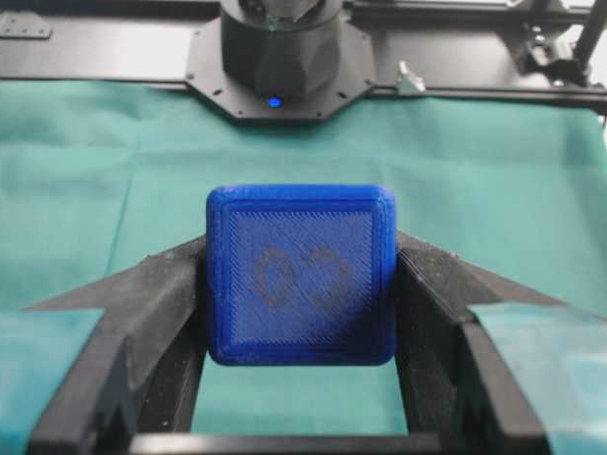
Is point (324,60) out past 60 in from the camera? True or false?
false
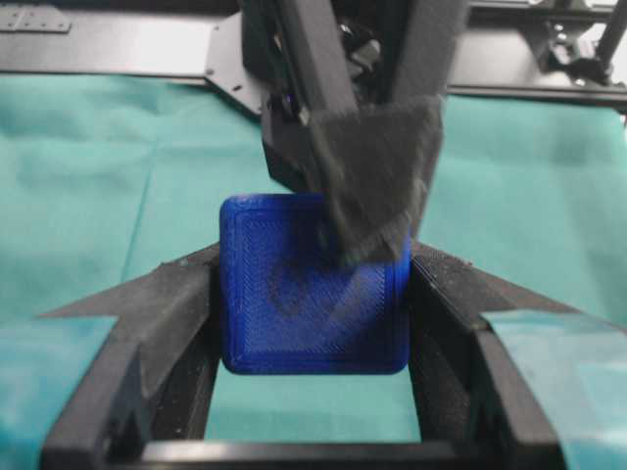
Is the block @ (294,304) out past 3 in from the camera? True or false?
true
